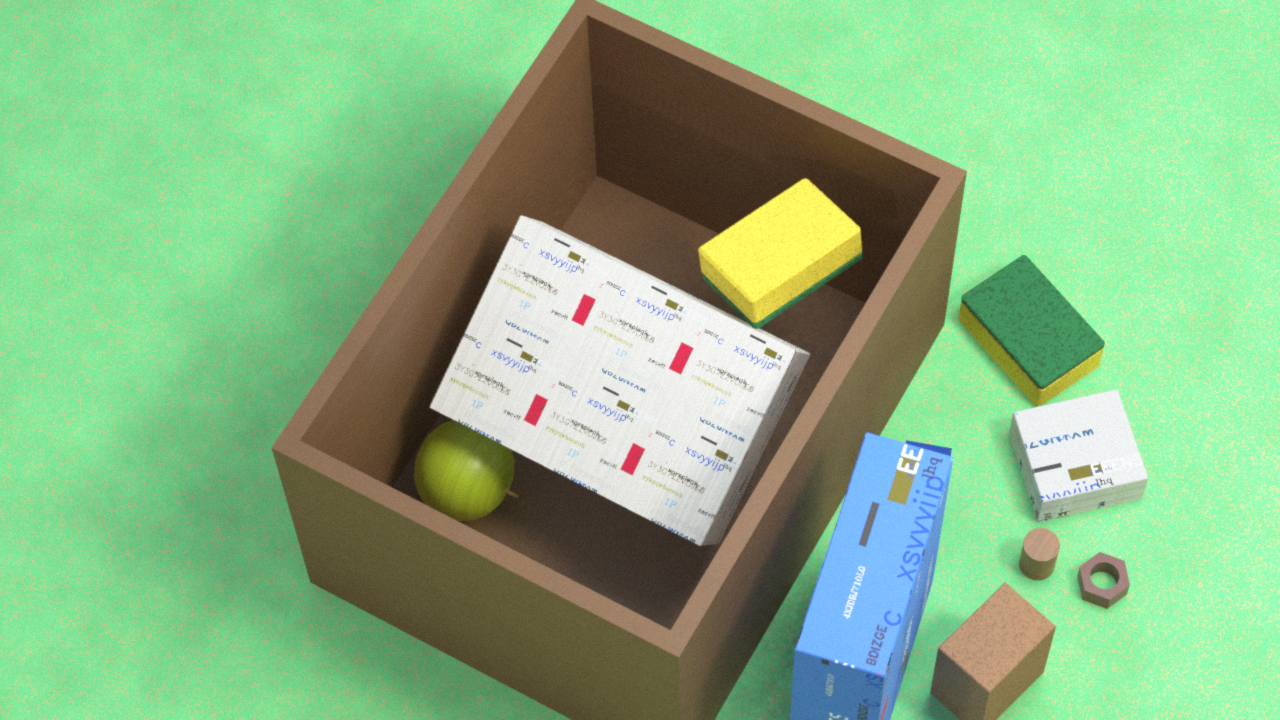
Roughly how far is the spot at 1194,485 from the box located at 619,381 in the actual scene? -> Around 0.43 m, point to point.
Depth reading at the box located at 619,381? -> Close to 2.08 m.
How far from the camera would you say the nut located at 1110,568 is? -> The camera is 2.15 m from the nut located at 1110,568.
Find the distance between the sponge located at 1031,330 and the camera. -> Estimated at 2.21 m.
